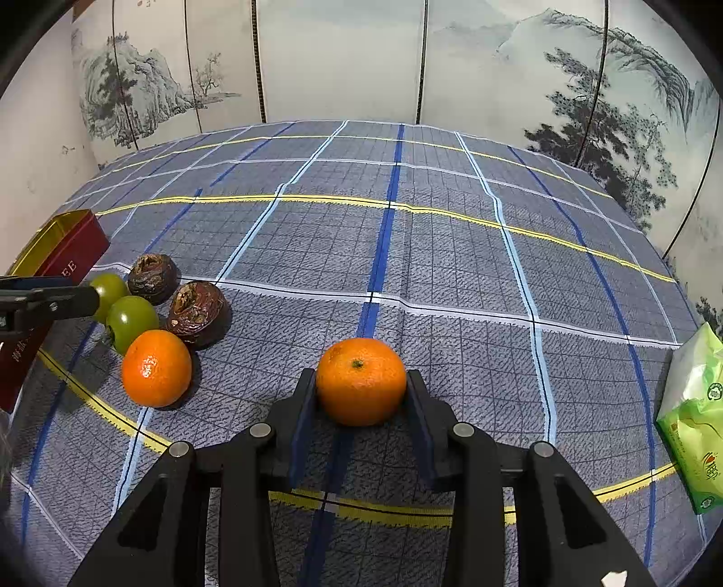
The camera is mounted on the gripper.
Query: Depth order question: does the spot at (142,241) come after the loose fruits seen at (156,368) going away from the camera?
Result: Yes.
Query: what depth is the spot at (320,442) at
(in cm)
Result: Approx. 10.9cm.
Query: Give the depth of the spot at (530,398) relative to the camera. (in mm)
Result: Approx. 119mm.
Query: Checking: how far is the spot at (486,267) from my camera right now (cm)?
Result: Approx. 18.1cm.
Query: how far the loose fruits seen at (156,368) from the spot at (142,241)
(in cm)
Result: Approx. 18.9cm.
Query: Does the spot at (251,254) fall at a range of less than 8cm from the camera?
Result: No.
